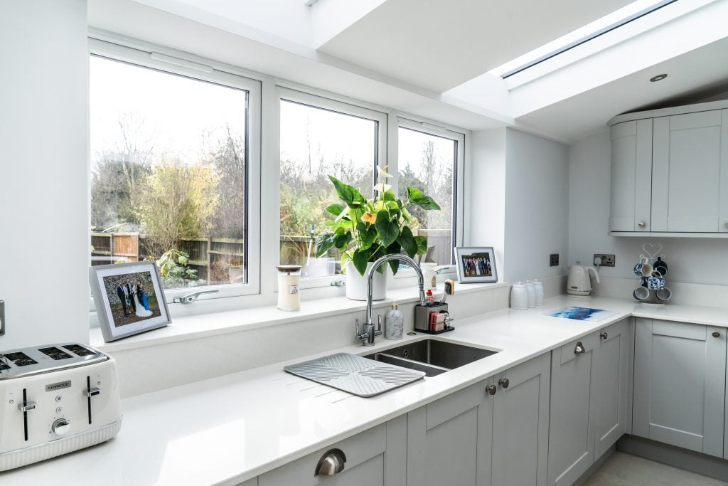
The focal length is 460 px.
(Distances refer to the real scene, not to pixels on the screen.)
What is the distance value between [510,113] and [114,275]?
2.47 metres

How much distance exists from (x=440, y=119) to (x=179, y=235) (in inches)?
69.9

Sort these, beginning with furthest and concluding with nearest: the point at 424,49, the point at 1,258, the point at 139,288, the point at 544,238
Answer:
1. the point at 544,238
2. the point at 424,49
3. the point at 139,288
4. the point at 1,258

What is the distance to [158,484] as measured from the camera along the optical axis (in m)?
0.92

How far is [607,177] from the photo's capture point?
11.6ft

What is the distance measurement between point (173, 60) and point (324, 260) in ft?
3.59

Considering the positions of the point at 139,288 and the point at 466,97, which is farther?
the point at 466,97

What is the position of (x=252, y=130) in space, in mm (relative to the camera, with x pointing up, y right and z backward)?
(482, -480, -1981)

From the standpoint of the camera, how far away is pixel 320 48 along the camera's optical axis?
183cm

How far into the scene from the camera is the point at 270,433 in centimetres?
116

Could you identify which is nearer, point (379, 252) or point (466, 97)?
point (379, 252)

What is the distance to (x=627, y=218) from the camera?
3143 millimetres

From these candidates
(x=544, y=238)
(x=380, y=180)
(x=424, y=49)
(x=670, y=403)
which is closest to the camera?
(x=424, y=49)

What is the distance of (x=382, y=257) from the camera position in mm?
1959

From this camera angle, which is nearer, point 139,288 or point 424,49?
point 139,288

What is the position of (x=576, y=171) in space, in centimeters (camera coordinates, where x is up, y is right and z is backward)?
(57, 170, -369)

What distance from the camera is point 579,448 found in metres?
2.41

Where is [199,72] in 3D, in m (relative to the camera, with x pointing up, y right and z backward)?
(0.67, -0.64, -1.81)

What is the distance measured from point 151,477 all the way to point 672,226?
3.19 m

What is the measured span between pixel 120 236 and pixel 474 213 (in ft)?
7.47

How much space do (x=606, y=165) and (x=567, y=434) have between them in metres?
2.15

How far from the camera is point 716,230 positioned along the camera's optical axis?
111 inches

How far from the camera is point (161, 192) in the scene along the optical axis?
1725mm
